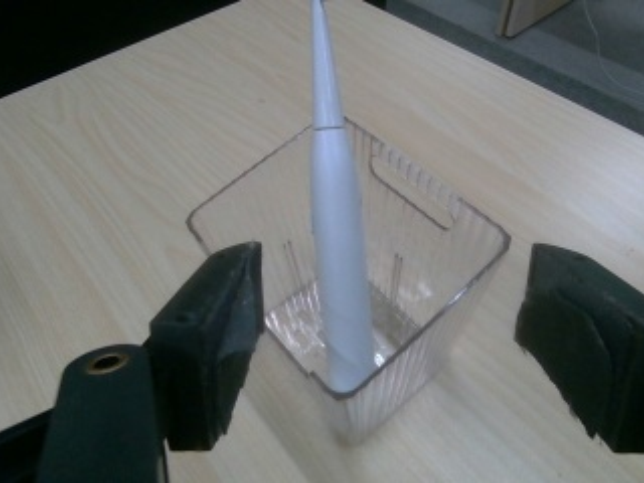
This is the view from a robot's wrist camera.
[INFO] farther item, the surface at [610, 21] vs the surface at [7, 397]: surface at [610, 21]
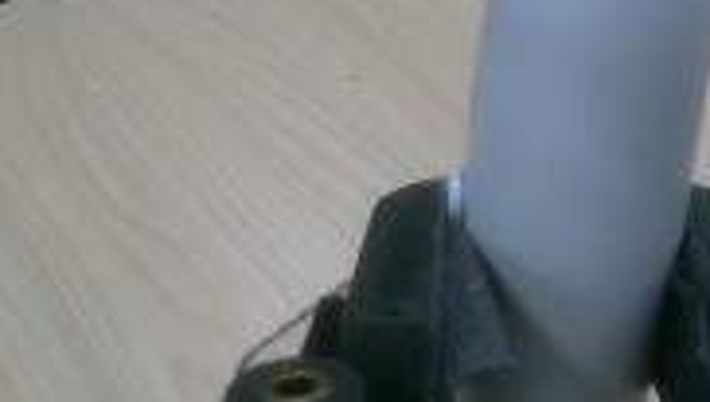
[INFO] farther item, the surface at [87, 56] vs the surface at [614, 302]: surface at [87, 56]
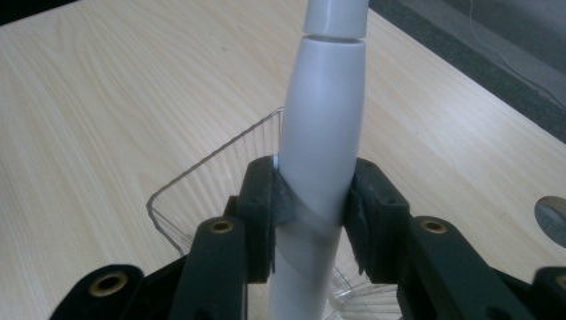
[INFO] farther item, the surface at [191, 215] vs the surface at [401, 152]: surface at [401, 152]
